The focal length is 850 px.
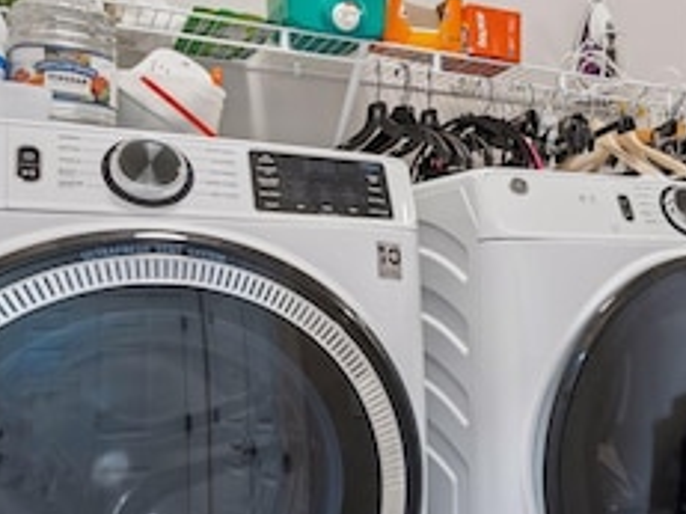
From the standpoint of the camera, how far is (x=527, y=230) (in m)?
1.12

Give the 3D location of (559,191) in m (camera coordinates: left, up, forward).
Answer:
(-0.31, 0.09, 1.17)

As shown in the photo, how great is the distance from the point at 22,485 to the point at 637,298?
0.77m

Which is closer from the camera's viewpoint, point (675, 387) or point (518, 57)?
point (675, 387)

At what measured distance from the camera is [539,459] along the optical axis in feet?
3.58

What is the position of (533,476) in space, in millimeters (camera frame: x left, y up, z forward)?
(-252, -292, 1090)

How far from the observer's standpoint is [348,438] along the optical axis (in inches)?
40.8

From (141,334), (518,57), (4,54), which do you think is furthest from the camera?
(518,57)

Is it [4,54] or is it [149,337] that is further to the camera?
[4,54]

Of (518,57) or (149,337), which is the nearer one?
(149,337)

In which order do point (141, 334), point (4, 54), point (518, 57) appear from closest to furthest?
point (141, 334)
point (4, 54)
point (518, 57)

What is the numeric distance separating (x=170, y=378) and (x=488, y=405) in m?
0.40

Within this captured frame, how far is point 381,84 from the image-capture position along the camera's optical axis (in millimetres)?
1899

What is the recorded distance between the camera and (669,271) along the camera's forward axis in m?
1.17

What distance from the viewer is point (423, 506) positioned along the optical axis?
1.07 meters

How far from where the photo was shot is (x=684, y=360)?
1.17 m

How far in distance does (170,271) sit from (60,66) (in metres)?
0.41

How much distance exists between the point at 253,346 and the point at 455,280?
313 mm

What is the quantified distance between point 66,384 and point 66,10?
715 mm

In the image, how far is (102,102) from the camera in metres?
1.28

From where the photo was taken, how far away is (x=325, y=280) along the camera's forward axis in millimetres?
1050

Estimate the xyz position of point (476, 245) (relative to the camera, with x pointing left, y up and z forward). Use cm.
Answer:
(-18, 2, 114)

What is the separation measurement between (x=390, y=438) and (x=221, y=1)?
117cm
